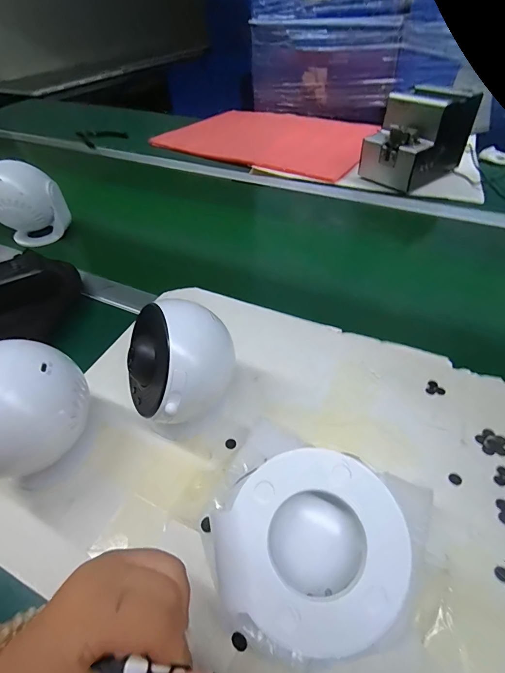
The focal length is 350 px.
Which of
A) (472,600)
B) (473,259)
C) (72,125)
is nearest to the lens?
(472,600)

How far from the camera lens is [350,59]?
0.923 m

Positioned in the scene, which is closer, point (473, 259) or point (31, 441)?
point (31, 441)

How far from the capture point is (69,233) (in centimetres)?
60.6

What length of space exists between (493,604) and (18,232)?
75.5cm

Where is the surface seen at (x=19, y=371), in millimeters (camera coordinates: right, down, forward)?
(-172, 26, 260)

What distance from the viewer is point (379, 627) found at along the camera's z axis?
0.511 feet

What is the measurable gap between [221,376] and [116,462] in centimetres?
12.7

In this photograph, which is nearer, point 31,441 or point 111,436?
point 31,441

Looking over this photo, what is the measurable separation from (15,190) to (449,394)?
644 mm

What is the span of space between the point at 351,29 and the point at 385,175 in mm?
453

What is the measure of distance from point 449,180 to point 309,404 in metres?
0.641

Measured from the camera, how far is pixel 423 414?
0.347 m

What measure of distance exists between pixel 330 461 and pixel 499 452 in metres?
0.233

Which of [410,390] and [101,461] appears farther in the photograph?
[410,390]

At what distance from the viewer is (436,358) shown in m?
0.390

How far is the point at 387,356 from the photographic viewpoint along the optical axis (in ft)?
1.296

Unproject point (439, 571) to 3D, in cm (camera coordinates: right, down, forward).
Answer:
(13.4, 16.9, 25.3)

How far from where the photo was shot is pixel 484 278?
1.108 metres

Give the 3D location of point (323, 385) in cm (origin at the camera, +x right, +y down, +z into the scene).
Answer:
(7.6, 5.2, 37.4)

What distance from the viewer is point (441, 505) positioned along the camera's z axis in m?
0.287

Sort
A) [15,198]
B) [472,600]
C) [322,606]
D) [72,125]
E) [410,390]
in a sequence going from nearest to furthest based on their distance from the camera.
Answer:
1. [322,606]
2. [472,600]
3. [410,390]
4. [15,198]
5. [72,125]

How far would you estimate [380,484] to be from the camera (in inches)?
6.96
